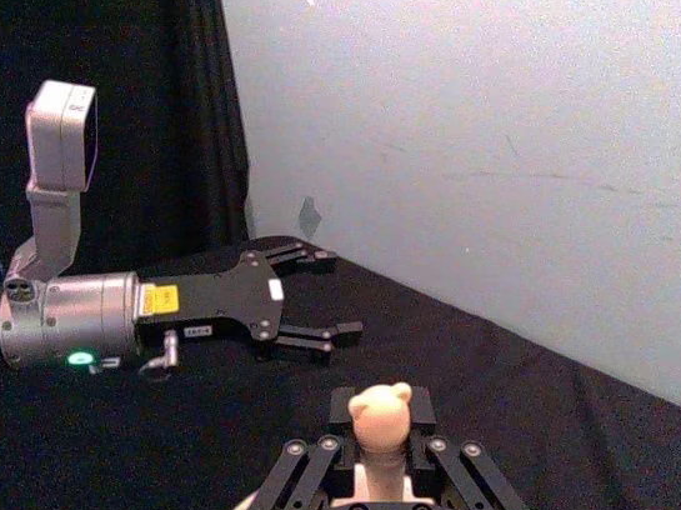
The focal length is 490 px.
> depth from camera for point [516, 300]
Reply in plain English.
0.532 m.
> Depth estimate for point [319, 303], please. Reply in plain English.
Around 0.633 m.
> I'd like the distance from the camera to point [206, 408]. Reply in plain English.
Roughly 0.445 m from the viewpoint.
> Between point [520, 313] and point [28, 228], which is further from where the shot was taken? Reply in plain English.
The more distant is point [28, 228].
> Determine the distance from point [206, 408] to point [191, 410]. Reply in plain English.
They're about 0.013 m apart.
